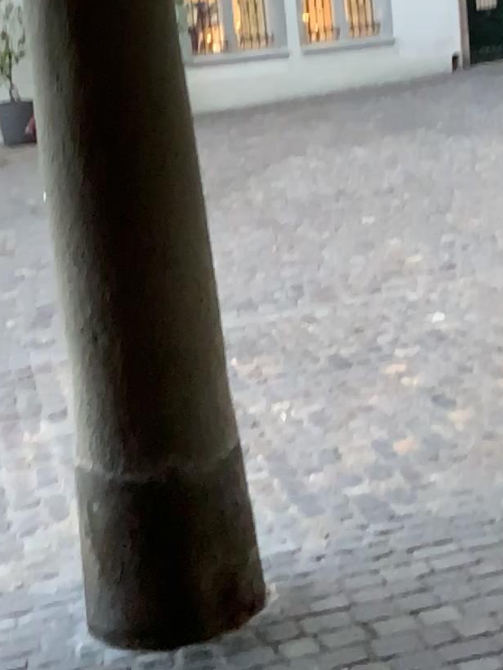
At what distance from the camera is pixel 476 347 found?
16.2 ft

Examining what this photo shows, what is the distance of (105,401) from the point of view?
3018mm

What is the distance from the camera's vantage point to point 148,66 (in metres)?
2.86

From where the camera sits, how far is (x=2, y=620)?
3.32 metres

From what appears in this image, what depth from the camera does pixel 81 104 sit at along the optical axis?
290cm

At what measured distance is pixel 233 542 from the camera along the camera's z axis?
3153 millimetres

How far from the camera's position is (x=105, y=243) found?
293cm

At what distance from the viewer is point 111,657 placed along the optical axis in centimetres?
304

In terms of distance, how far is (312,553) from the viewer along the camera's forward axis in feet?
11.3
